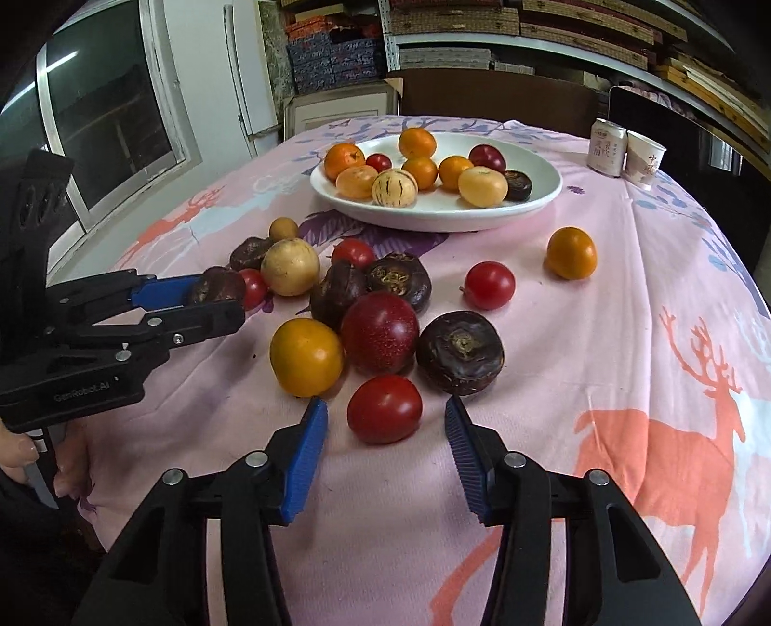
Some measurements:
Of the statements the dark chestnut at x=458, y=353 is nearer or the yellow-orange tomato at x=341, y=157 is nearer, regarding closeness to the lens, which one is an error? the yellow-orange tomato is nearer
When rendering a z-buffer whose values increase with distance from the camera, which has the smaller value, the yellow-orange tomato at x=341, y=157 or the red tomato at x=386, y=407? the red tomato
